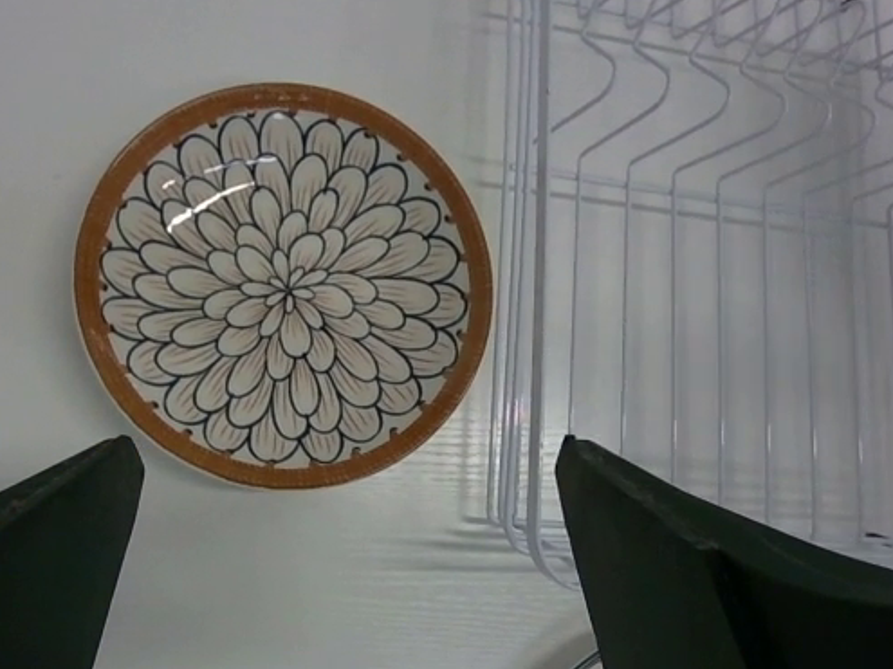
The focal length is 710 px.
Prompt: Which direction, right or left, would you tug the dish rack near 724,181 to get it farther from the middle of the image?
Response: Right

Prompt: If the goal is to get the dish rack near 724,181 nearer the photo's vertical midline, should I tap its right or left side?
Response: Right

